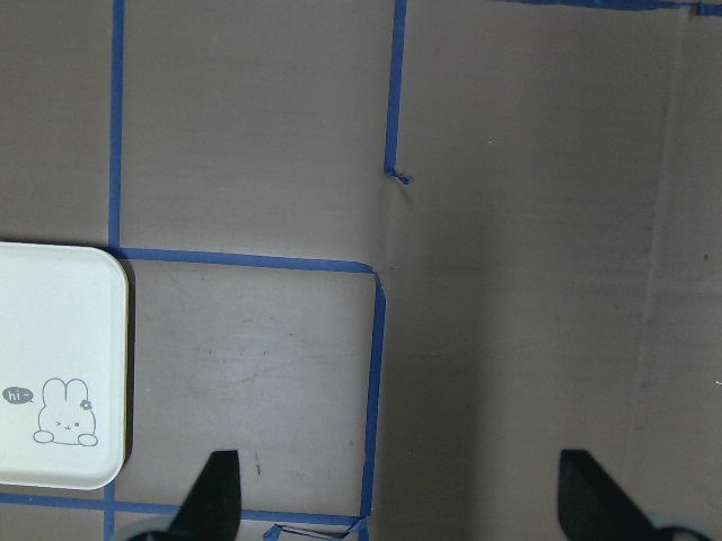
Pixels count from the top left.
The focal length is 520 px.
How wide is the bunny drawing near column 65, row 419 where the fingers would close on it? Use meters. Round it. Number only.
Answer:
0.05
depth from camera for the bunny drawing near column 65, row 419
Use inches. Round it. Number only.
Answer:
19
